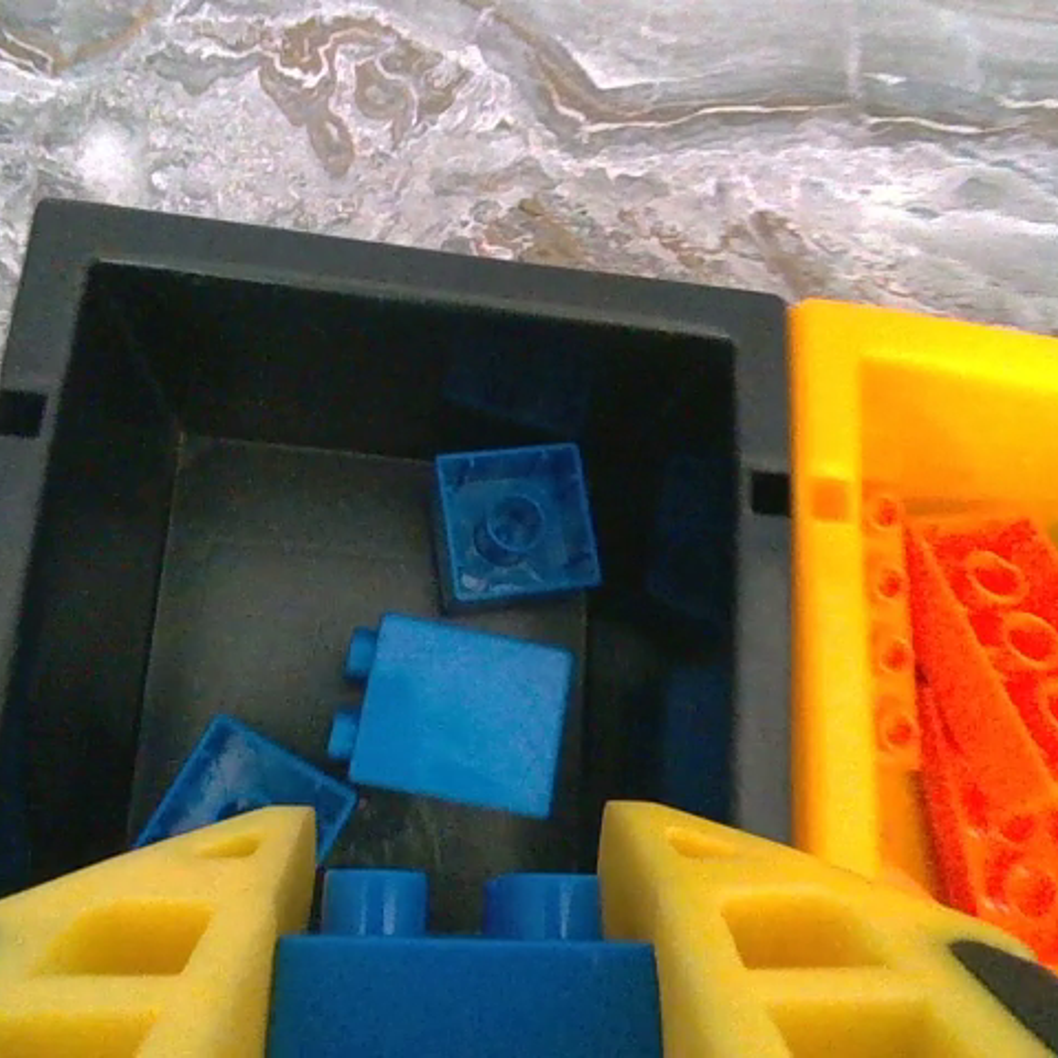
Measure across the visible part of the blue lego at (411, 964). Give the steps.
Physical span ~ 3.1 cm
Opposite edges: (276, 964), (653, 964)
Span in pixels = 653 - 276 = 377 px
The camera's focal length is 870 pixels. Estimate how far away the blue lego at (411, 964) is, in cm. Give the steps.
Distance from the camera = focal length * physical span / span in pixels = 870 * 3.1 / 377 = 7.2 cm
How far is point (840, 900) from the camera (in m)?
0.069
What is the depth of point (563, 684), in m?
0.165
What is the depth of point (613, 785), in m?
0.172
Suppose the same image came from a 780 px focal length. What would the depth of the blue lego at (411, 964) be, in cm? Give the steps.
Distance from the camera = focal length * physical span / span in pixels = 780 * 3.1 / 377 = 6.4 cm
